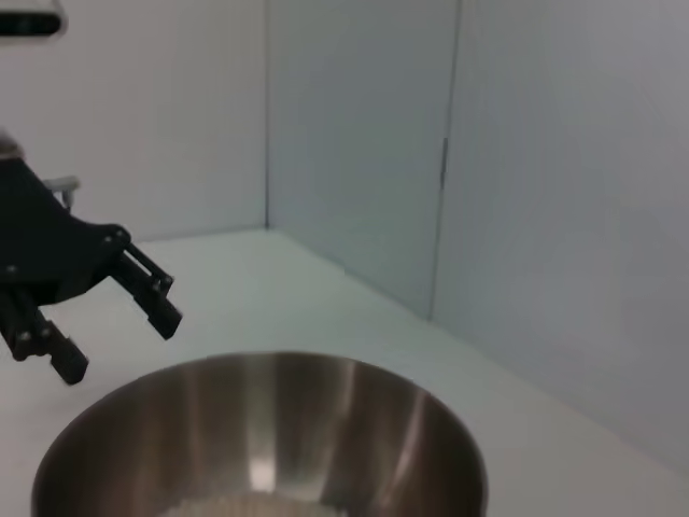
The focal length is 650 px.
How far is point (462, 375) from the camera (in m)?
0.614
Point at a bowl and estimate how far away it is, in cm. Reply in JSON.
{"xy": [338, 433], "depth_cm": 42.9}
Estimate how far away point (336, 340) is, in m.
0.667
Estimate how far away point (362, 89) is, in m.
0.767
